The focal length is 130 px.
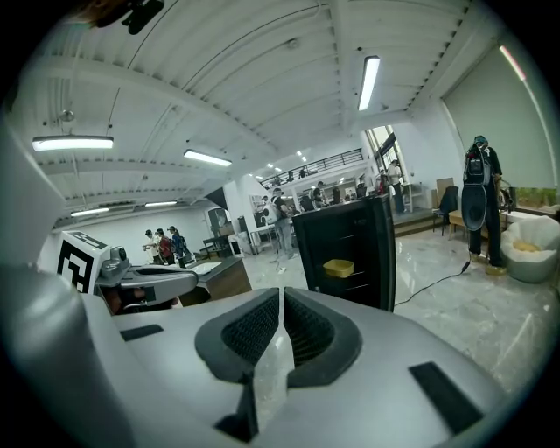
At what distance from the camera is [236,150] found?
2.921 m

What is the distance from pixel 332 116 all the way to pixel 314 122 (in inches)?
17.50

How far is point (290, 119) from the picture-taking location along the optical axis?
230.8cm

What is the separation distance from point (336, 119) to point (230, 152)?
8.773ft

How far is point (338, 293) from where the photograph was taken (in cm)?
66.2

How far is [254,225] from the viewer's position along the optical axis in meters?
4.116

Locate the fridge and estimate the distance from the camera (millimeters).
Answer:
(348, 250), 687 millimeters

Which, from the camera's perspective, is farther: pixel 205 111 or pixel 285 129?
pixel 285 129

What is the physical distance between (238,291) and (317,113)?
3.345 metres

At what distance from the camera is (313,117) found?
2.371 meters

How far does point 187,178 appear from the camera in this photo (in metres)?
3.458

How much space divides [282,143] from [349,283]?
3.597m

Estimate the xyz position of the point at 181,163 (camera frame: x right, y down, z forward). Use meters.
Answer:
(-2.413, -1.452, 2.598)

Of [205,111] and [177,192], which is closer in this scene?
[205,111]

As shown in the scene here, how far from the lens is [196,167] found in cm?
308.7

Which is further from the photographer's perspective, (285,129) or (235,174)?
(235,174)

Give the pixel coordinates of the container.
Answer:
(339, 268)

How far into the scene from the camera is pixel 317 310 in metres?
0.070

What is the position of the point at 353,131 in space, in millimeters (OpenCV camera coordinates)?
(1809, -2280, 2667)
